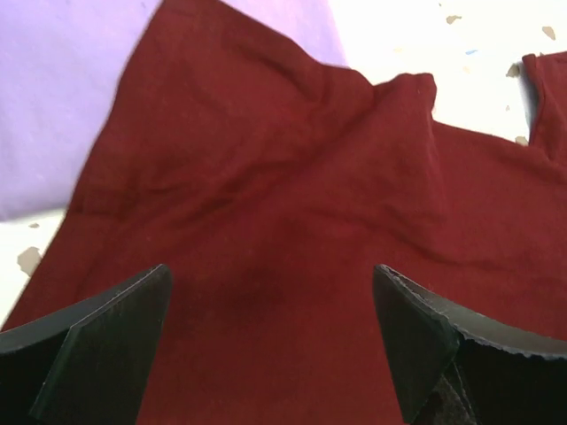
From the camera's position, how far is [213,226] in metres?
0.220

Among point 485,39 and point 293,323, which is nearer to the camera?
point 293,323

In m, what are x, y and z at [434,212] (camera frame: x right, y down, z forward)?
(0.111, -0.002, 0.262)

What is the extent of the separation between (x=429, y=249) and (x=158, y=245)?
7.59 inches

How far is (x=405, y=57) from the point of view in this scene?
0.286m

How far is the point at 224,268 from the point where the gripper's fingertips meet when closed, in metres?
0.078

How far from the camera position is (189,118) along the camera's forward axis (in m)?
0.205

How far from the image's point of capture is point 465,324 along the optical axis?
3.24 inches

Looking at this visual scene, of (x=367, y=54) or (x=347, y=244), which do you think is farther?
(x=367, y=54)

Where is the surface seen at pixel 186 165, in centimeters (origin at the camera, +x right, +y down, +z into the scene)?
(-6.1, -3.0, 20.5)

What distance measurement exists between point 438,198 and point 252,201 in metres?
0.144

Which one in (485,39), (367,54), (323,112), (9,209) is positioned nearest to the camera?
(9,209)

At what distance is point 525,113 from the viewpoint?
309 mm

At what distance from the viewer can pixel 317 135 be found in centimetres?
23.2

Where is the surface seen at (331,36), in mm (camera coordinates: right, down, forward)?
(30, -124, 239)

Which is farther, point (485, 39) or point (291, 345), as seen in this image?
point (485, 39)

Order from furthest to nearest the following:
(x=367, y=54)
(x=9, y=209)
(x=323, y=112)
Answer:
(x=367, y=54)
(x=323, y=112)
(x=9, y=209)

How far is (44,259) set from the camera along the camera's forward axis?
0.190 m

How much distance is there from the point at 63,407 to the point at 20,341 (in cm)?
1.8

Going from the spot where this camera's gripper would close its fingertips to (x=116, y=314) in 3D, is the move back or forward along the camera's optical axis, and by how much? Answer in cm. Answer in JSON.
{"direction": "back", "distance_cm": 4.9}

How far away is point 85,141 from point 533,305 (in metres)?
0.346

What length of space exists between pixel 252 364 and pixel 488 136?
0.858 ft

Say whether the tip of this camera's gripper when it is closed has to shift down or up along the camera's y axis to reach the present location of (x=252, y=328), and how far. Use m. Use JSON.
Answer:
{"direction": "down", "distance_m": 0.048}

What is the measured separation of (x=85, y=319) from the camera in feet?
0.283

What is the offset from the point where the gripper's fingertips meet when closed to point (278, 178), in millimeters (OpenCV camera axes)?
(1, -48, 76)

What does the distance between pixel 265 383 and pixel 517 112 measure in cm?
31.0

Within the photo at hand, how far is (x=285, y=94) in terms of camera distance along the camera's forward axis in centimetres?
22.7
